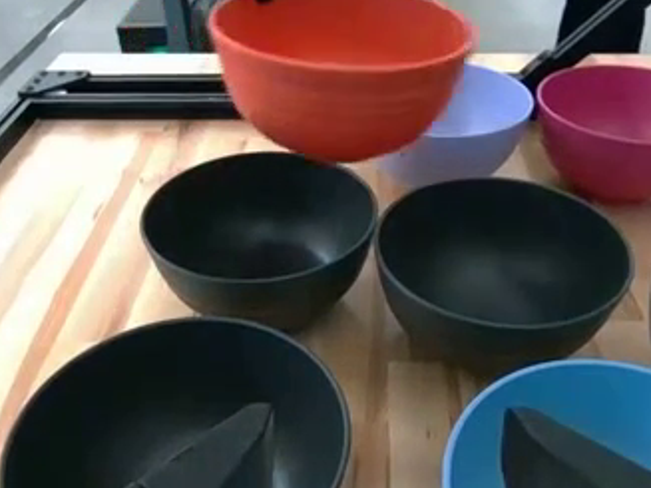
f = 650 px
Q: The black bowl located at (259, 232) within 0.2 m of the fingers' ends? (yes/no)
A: no
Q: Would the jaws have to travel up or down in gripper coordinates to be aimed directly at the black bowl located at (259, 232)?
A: down
